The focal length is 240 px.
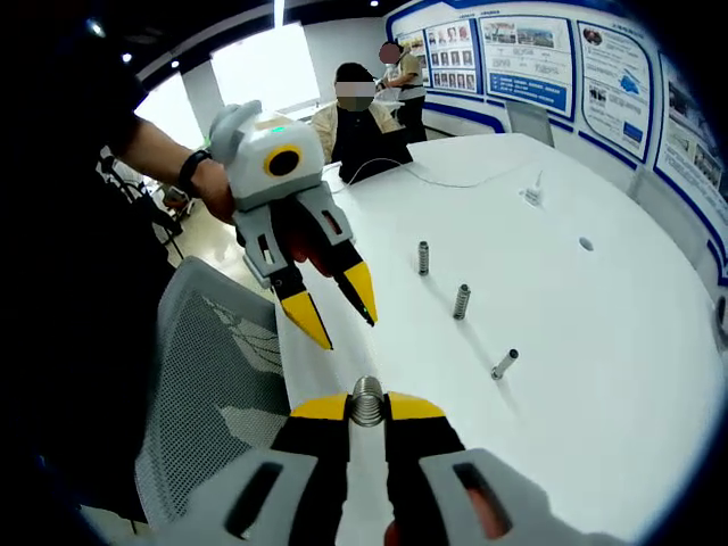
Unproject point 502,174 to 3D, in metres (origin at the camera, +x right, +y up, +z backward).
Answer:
(0.372, 0.300, -0.545)

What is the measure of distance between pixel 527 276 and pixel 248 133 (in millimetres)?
392

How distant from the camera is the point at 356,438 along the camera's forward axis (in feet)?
0.71

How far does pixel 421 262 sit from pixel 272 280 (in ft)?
0.75

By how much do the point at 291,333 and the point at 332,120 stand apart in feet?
3.52

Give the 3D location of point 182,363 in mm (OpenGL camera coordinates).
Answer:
(-213, -93, -201)

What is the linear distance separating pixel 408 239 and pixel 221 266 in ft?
6.60

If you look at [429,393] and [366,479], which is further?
[429,393]

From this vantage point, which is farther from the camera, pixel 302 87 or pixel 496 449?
pixel 302 87

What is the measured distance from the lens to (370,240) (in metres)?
0.43

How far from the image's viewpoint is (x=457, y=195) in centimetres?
49.5

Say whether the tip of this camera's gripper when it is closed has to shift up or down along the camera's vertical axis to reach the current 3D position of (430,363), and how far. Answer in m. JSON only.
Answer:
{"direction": "down", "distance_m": 0.034}

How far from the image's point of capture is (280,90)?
293.7 cm

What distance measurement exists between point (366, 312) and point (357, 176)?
0.53 meters

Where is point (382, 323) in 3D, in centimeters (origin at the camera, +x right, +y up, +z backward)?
(1.9, -5.5, -31.2)

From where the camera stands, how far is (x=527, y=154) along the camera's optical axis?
64.9cm

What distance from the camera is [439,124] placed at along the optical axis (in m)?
2.95

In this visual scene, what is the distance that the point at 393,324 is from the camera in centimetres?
30.8

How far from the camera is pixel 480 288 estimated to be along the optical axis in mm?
322

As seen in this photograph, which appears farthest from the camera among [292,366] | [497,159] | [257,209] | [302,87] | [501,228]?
[302,87]

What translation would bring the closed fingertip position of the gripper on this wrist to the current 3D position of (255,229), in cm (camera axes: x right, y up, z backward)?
(-9.1, 10.3, -4.2)

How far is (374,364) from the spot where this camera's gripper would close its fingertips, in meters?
0.15

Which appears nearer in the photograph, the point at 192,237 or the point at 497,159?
the point at 497,159

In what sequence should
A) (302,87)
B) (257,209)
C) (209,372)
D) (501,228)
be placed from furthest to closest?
(302,87), (501,228), (209,372), (257,209)

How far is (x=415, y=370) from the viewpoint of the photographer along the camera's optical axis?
10.31 inches

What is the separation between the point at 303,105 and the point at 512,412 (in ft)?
15.40

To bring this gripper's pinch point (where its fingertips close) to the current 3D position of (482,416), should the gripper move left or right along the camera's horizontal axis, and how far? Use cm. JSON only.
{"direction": "right", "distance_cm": 12.0}
